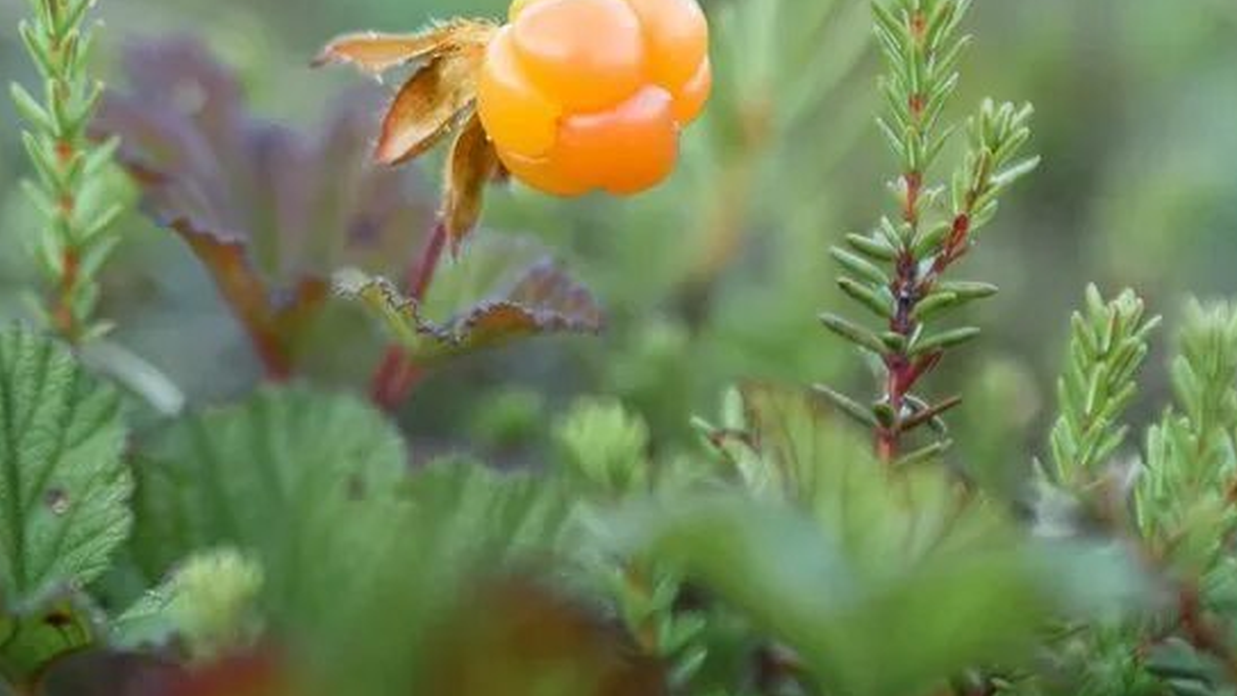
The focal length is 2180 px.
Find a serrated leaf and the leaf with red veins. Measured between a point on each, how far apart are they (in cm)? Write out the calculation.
Serrated leaf: at (872, 562), depth ≈ 14.5 cm
Leaf with red veins: at (258, 189), depth ≈ 21.4 cm
Difference across the image ≈ 5.5 cm
Depth difference = 21.4 − 14.5 = 6.9 cm
Distance = √(difference across the image² + depth difference²) = √(5.5² + 6.9²) = 8.8 cm
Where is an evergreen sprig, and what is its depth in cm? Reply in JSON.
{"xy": [919, 199], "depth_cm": 16.6}
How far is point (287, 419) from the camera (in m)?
0.186
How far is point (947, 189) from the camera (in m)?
0.169
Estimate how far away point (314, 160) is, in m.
0.215
